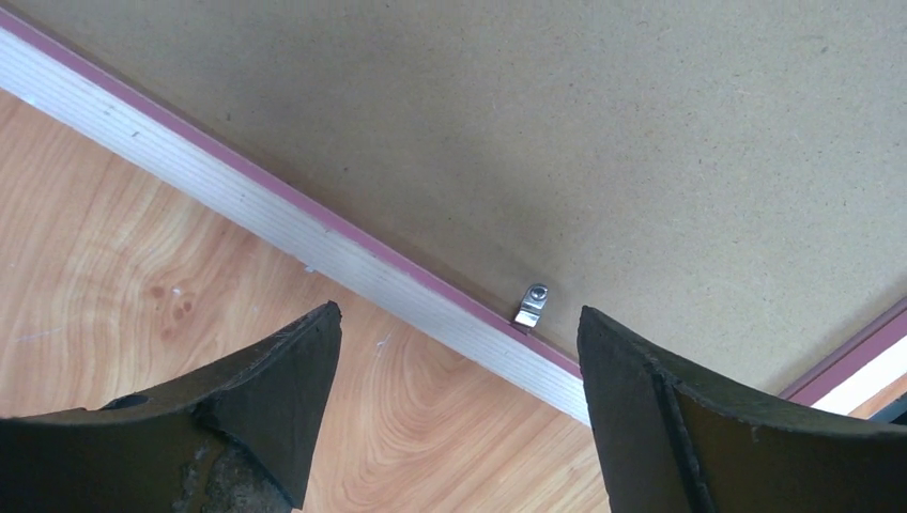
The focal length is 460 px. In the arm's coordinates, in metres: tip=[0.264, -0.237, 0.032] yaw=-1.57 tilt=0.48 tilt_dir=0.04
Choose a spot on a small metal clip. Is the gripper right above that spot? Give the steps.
Small metal clip: at (537, 294)
Spot straight below the gripper: (458, 300)
Offset right in the picture: about 0.028 m
Offset up in the picture: about -0.001 m
Picture right, in the arm's axes = (cos(yaw), sin(yaw)) = (cos(-1.57), sin(-1.57)) = (0.001, -1.000)
Picture up, in the arm's axes = (-sin(yaw), cos(yaw)) = (1.000, 0.001)
Move = offset right * picture right + offset up * picture up = 0.028 * (0.001, -1.000) + (-0.001) * (1.000, 0.001) = (-0.001, -0.028) m
New position = tip + move = (0.264, -0.237) + (-0.001, -0.028) = (0.263, -0.265) m
Distance to move = sqrt((-0.001)^2 + (-0.028)^2) = 0.028 m
Lined up (within 0.02 m)? 0.028 >= 0.02, so no
